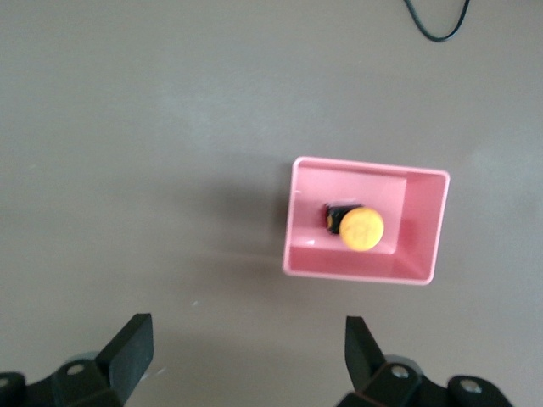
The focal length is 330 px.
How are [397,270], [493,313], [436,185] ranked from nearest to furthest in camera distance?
[436,185], [397,270], [493,313]

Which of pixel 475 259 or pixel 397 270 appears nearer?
pixel 397 270

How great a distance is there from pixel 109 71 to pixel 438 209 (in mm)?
359

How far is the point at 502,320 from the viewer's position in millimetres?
400

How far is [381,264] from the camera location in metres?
0.349

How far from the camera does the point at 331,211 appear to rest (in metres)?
0.333

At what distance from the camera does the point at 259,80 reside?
0.347 m

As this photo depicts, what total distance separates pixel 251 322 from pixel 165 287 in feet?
0.351

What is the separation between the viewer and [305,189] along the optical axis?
1.193 ft

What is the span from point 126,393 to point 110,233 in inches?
10.74

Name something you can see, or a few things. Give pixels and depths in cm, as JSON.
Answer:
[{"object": "pink tray", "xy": [365, 168], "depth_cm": 32.3}]

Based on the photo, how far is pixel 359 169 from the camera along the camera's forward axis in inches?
13.61

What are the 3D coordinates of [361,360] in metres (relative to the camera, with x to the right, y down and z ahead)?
(0.033, 0.058, 0.121)

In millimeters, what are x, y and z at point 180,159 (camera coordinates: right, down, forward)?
(-101, -49, 355)

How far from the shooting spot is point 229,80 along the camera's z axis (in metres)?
0.345

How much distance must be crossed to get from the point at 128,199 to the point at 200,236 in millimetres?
88

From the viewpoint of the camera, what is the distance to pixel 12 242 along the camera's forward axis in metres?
0.358

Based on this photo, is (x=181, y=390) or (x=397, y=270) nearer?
(x=397, y=270)
